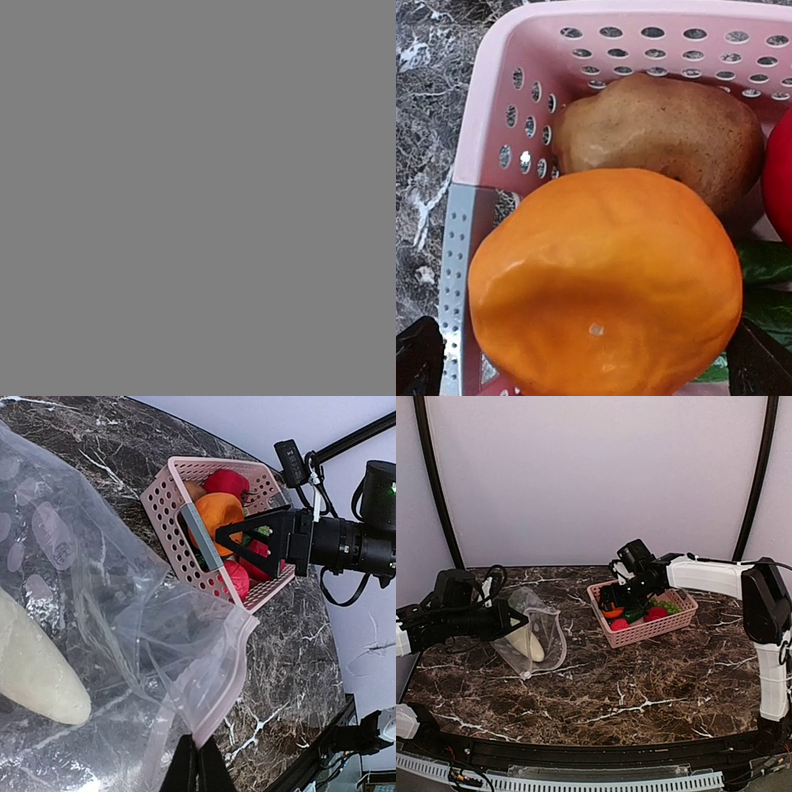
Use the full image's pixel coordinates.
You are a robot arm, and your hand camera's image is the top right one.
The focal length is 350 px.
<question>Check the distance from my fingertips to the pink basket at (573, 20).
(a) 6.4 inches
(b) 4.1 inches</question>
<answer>b</answer>
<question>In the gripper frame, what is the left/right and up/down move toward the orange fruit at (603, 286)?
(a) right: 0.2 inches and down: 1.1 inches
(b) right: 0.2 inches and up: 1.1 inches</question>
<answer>b</answer>
